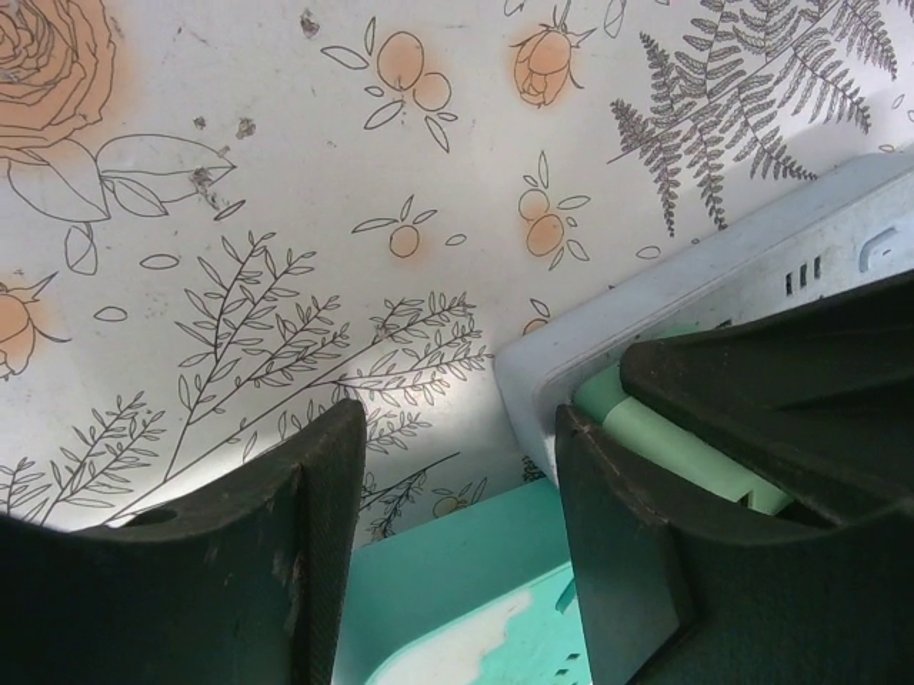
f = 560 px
left or right of the jaws: the plug at (687,451)
Return JSON.
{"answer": "right"}

